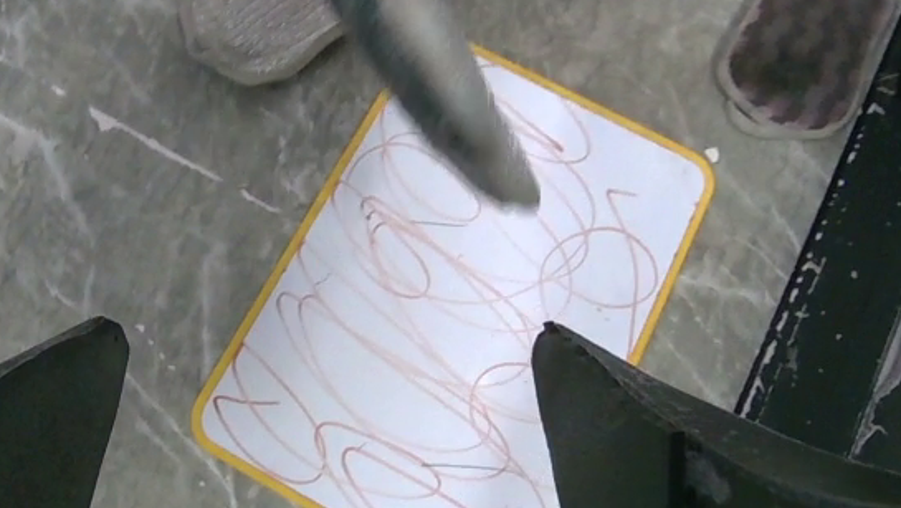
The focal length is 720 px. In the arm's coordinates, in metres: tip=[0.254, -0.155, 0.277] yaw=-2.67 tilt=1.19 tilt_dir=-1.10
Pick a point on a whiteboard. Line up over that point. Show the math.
Whiteboard: pixel (367, 402)
Going straight down, the gripper lands at: (343, 420)
Error right in the picture ≈ 0.014 m
Error up in the picture ≈ 0.010 m
Picture right, in the arm's axes = (cos(yaw), sin(yaw)) = (cos(-2.67), sin(-2.67)) = (-0.891, -0.454)
Picture up, in the arm's axes = (-sin(yaw), cos(yaw)) = (0.454, -0.891)
Move = error right × picture right + error up × picture up = 0.014 × (-0.891, -0.454) + 0.010 × (0.454, -0.891) = (-0.008, -0.015) m
Goal = tip + move = (0.254, -0.155) + (-0.008, -0.015) = (0.246, -0.170) m
Length of the move = √((-0.008)² + (-0.015)²) = 0.017 m
Already lined up (within 0.02 m)? 0.017 < 0.02, so yes
